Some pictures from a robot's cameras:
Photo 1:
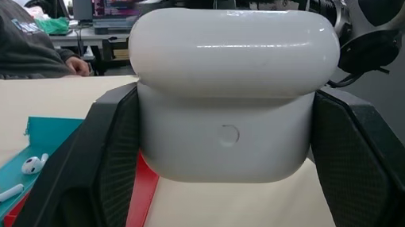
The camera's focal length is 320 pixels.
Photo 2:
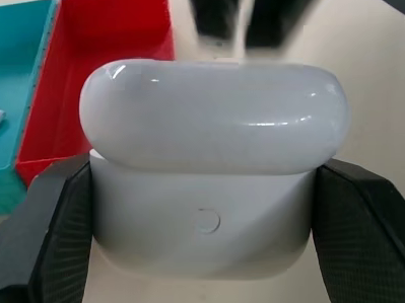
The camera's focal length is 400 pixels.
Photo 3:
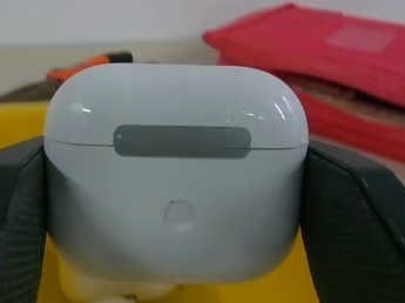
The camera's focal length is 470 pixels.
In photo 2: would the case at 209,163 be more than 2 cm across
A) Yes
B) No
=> A)
